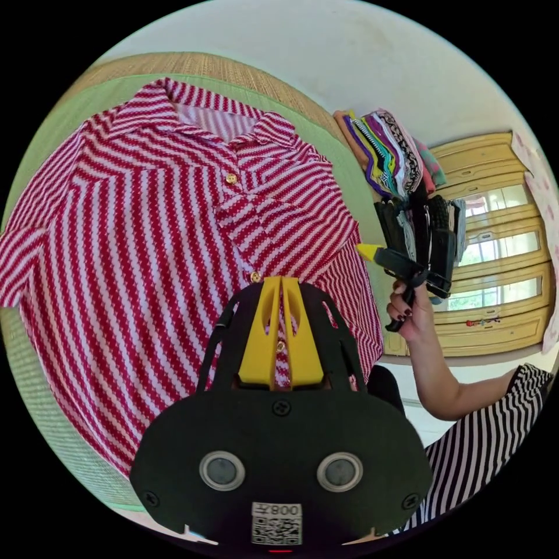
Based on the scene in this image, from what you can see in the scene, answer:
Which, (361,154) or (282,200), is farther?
(361,154)

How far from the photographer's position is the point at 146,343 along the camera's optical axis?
11.6cm

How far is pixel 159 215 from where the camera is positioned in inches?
5.12

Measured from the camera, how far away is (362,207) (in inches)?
19.48

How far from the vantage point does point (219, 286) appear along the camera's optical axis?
0.172 metres

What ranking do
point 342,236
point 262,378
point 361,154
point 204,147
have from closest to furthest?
point 262,378 → point 204,147 → point 342,236 → point 361,154

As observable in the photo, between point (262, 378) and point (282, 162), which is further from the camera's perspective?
point (282, 162)

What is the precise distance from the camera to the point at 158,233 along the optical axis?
0.129 metres

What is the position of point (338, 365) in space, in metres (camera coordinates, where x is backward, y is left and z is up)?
(-0.066, -0.025, -0.036)

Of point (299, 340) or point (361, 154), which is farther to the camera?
point (361, 154)

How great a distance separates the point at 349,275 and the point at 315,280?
12.3cm

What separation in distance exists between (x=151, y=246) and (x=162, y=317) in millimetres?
68

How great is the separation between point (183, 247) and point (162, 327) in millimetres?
81

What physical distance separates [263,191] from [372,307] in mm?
378

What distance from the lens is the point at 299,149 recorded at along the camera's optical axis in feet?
1.000

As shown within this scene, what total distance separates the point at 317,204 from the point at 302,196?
41 mm

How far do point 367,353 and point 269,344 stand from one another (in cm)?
37.3

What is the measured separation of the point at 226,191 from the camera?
18.3cm

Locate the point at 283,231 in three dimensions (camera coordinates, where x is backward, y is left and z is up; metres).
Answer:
(-0.234, 0.000, 0.077)

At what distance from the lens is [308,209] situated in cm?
28.2

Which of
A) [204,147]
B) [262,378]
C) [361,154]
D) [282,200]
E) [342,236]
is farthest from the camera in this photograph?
[361,154]

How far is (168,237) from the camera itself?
0.136m

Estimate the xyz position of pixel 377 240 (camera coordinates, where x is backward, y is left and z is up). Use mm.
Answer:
(-542, -351, 162)
